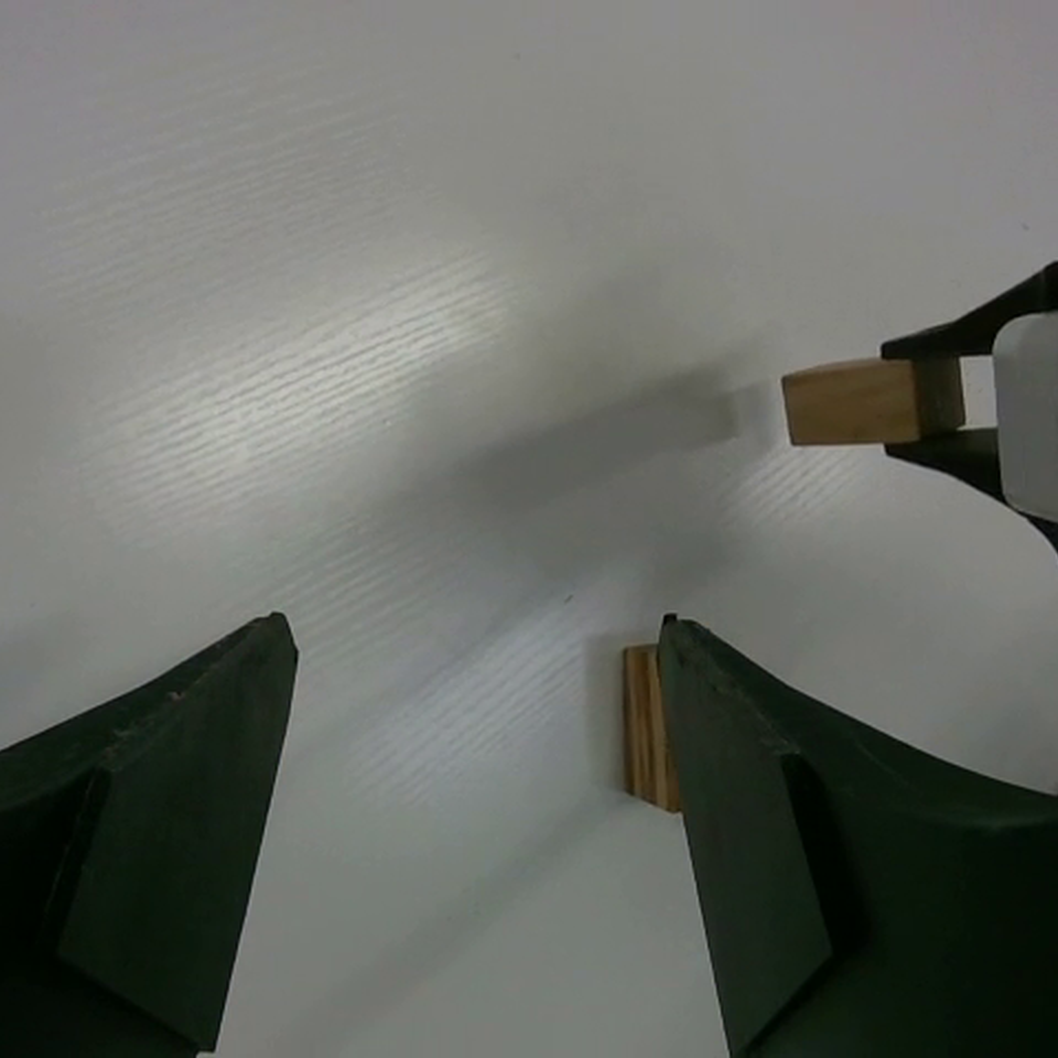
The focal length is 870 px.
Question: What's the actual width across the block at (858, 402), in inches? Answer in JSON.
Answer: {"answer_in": 1.2}

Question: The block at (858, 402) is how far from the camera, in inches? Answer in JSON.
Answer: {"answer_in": 12.7}

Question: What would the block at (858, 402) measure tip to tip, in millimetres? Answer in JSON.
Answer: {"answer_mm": 64}

